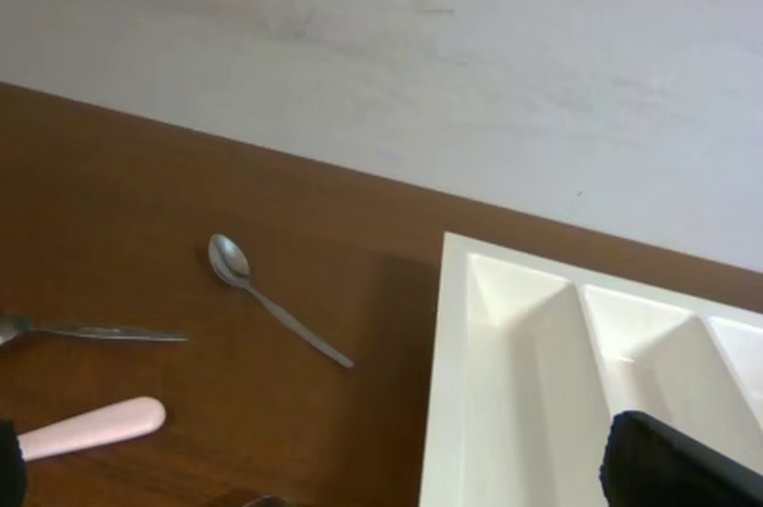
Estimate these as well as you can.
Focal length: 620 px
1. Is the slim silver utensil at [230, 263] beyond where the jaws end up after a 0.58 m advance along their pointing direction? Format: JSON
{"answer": false}
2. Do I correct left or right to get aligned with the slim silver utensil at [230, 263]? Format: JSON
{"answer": "left"}
